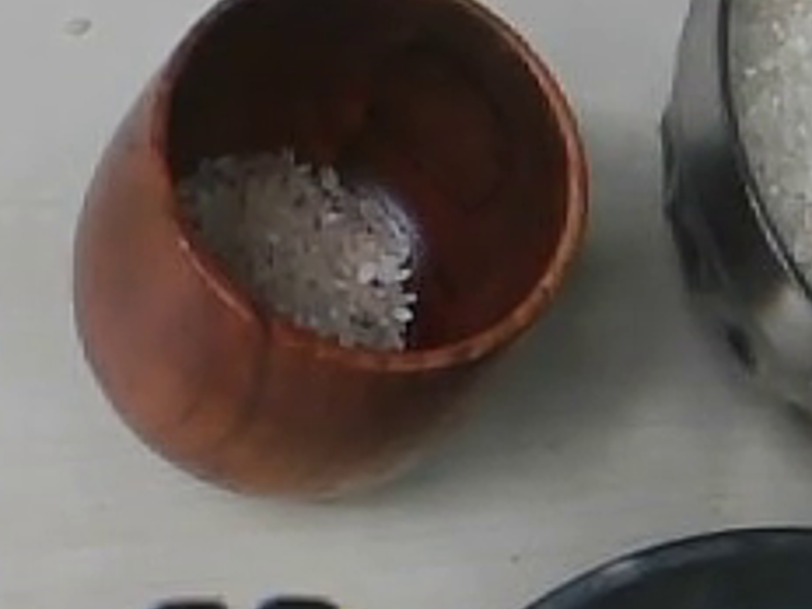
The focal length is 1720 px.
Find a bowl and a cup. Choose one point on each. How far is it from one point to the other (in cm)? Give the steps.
Bowl: pixel (705, 211), depth: about 28.9 cm
Cup: pixel (155, 316), depth: about 24.7 cm
Gap across the image: about 9.2 cm
Depth gap = 28.9 - 24.7 = 4.2 cm
Distance = sqrt(gap across the image^2 + depth gap^2) = sqrt(9.2^2 + 4.2^2) = 10.1 cm
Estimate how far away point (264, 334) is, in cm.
23.3
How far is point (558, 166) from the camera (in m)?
0.257
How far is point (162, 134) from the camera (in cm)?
24.1
